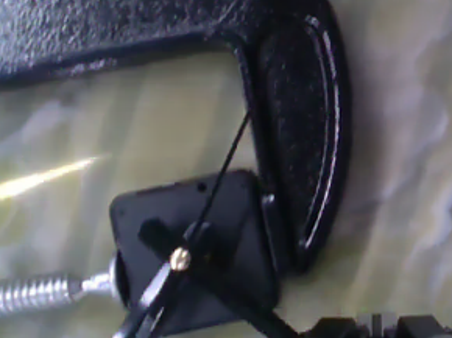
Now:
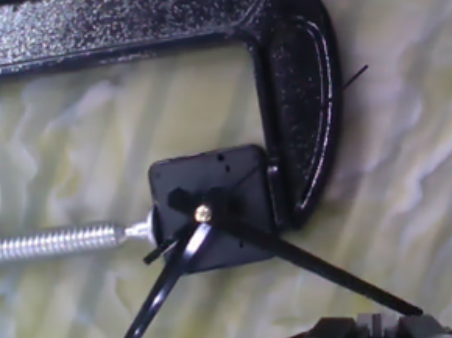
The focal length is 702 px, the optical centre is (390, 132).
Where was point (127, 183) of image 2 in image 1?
[84, 223]
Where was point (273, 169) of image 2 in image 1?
[269, 198]
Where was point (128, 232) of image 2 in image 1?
[86, 286]
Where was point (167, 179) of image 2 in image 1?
[134, 217]
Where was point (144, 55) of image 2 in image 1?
[103, 64]
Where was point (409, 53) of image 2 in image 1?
[430, 53]
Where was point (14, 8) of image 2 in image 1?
out of view
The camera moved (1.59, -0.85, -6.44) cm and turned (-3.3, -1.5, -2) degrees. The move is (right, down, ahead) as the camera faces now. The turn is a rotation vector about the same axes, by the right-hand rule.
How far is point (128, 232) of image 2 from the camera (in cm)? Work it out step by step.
Match in image 1: (86, 286)
Lens distortion: small
Without the rotation = (86, 286) rotated by (3.3, 1.5, 2) degrees = (106, 233)
Shift in x = 106 - 128 = -22 px
Pixels from centre = 106 - 390 = -284 px
Depth = (focal length * move right - pixels from centre * move ahead) / shift = (702 * 1.59 - (-284) * (-6.44)) / (-22) = (1116.18 - 1828.96) / (-22) = -712.78 / (-22) = 32.4 cm
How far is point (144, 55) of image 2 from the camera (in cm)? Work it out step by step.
Match in image 1: (103, 64)
Lens distortion: small
Without the rotation = (103, 64) rotated by (3.3, 1.5, 2) degrees = (125, 14)
Shift in y = 14 - 55 = -41 px
Pixels from centre = 14 - 132 = -118 px
Depth = (focal length * move down - pixels from centre * move ahead) / shift = (702 * (-0.85) - (-118) * (-6.44)) / (-41) = (-596.7 - 759.92) / (-41) = -1356.62 / (-41) = 33.1 cm
